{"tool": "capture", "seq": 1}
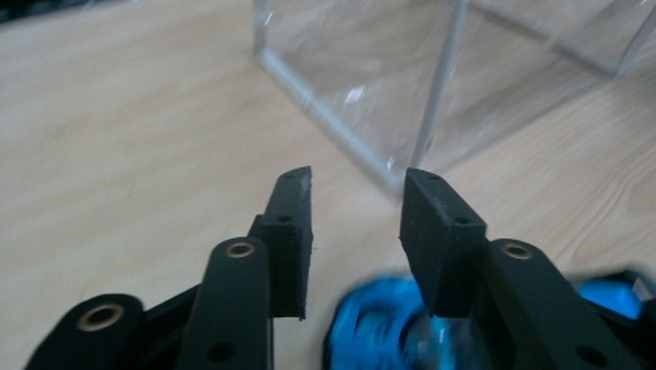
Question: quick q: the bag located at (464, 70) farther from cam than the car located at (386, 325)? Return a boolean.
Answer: true

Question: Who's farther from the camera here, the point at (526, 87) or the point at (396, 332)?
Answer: point at (526, 87)

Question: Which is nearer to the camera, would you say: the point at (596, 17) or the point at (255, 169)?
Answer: point at (255, 169)

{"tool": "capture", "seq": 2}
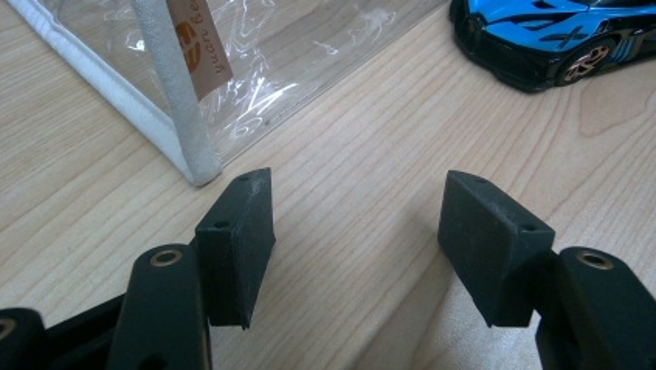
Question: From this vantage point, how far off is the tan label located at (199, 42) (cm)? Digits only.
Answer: 9.3

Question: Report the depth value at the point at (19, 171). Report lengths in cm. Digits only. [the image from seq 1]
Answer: 22.8

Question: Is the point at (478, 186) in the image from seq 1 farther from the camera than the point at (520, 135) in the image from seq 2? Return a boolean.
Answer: true

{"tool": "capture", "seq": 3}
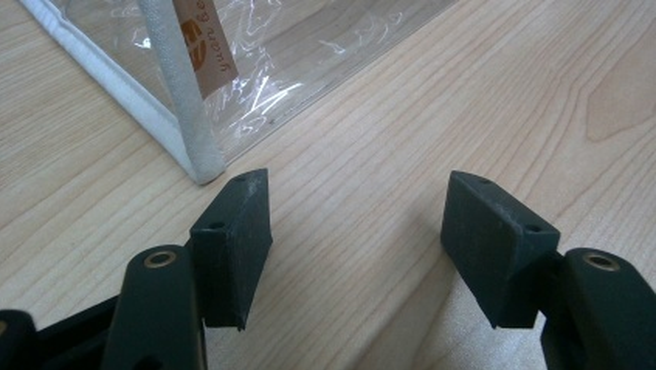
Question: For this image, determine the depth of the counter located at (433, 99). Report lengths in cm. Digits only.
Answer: 13.6

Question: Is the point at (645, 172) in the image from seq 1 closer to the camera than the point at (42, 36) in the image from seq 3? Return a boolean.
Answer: false

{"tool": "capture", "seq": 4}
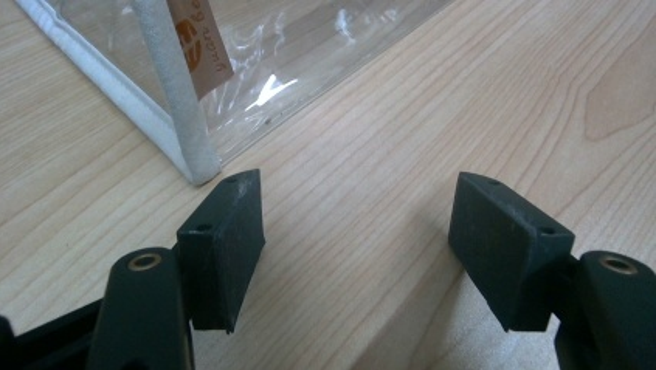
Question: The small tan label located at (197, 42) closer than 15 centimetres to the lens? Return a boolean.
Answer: true

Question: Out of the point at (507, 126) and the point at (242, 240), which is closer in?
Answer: point at (242, 240)

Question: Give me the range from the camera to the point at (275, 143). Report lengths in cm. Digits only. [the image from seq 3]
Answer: 12.5

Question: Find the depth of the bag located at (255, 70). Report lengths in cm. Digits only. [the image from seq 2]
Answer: 14.3

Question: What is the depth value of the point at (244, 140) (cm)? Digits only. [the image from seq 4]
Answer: 12.5

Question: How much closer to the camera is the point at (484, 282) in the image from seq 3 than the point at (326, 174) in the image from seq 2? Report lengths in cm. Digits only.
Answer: 4.7

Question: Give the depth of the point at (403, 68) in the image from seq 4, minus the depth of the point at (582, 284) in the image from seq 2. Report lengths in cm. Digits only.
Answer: 8.8

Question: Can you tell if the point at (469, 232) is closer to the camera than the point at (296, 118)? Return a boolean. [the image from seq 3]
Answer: true

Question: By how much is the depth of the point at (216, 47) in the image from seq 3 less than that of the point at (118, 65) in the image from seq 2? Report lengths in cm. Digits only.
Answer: 4.7

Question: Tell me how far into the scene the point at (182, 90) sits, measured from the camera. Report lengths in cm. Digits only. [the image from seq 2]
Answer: 8.8

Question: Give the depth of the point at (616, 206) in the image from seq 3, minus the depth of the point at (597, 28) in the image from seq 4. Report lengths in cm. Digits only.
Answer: -4.4

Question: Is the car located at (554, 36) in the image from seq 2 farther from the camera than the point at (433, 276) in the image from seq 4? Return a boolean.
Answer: true

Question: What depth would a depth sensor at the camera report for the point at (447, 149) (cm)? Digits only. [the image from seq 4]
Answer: 12.3

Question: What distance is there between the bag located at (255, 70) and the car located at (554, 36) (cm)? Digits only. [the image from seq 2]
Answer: 12.0

